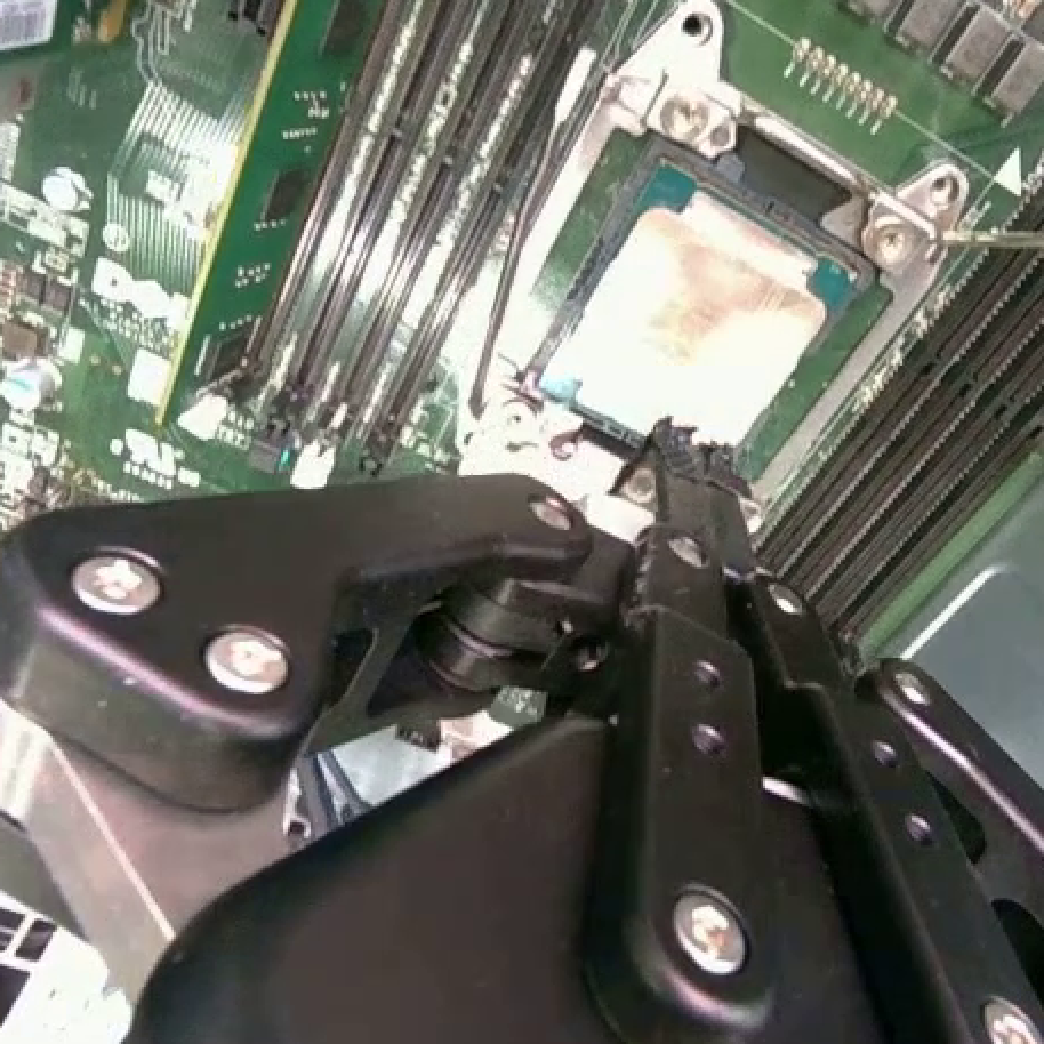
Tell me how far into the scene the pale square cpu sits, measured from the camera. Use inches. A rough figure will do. About 7 inches.
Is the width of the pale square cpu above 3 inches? No.
